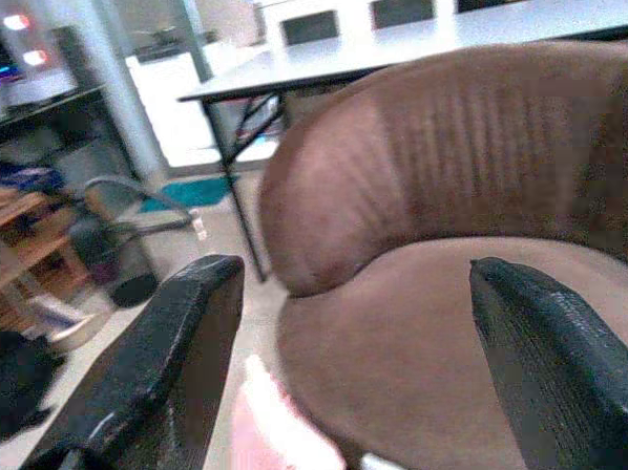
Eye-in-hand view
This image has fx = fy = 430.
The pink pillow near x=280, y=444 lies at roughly sixty-three centimetres from the camera.
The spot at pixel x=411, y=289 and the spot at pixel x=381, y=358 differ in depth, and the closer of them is the spot at pixel x=381, y=358.
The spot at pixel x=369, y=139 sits eighty-five centimetres from the camera.
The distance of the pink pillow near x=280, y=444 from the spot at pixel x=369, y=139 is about fifty-seven centimetres.
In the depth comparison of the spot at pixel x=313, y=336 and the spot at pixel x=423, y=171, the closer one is the spot at pixel x=313, y=336.
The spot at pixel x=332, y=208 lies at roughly eighty-one centimetres from the camera.
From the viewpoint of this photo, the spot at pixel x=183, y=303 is seven centimetres away.
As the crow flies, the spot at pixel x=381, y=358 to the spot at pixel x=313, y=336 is fourteen centimetres.
